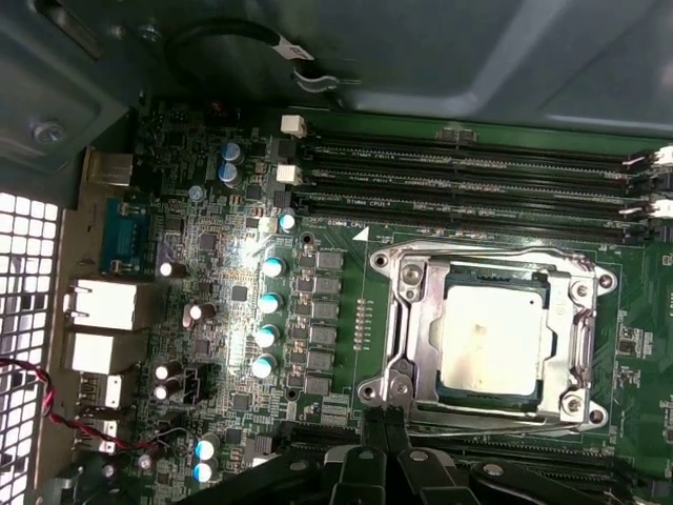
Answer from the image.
### Tell me how far into the scene pixel (433, 266) sits, measured from the camera.
(1) 0.084 m (2) 0.169 m (3) 0.042 m
(2) 0.169 m

### So how far away from us is the cpu cover located at (485, 257) in this picture?
(1) 0.174 m (2) 0.335 m
(1) 0.174 m

### Is it more than 0.07 m from the camera to pixel (557, 465)?
(1) No (2) Yes
(2) Yes

### Taking depth into account, what's the distance between pixel (321, 334) and the cpu cover located at (485, 257)?
(1) 0.132 m (2) 0.075 m
(2) 0.075 m

